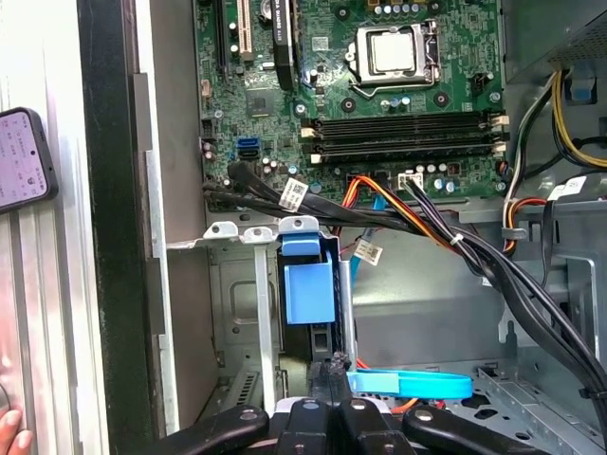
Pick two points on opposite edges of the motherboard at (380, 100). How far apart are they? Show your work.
Physical span ≈ 24.4 cm
Edges: (200, 100), (502, 100)
Span in the image = 502 − 200 = 302 px
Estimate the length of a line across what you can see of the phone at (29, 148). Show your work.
Physical span ≈ 7.8 cm
Edges: (29, 109), (29, 203)
Span in the image = 203 − 109 = 94 px
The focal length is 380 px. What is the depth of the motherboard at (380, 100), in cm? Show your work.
Distance = focal length × physical span / span in the image = 380 × 24.4 / 302 = 30.7 cm
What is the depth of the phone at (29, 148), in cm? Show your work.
Distance = focal length × physical span / span in the image = 380 × 7.8 / 94 = 31.5 cm
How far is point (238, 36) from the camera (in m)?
0.30
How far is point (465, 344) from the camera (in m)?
0.32
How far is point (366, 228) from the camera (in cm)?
26.6
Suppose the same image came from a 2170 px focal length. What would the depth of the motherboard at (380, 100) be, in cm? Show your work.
Distance = focal length × physical span / span in the image = 2170 × 24.4 / 302 = 175.3 cm
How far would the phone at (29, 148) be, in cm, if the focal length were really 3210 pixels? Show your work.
Distance = focal length × physical span / span in the image = 3210 × 7.8 / 94 = 266.4 cm
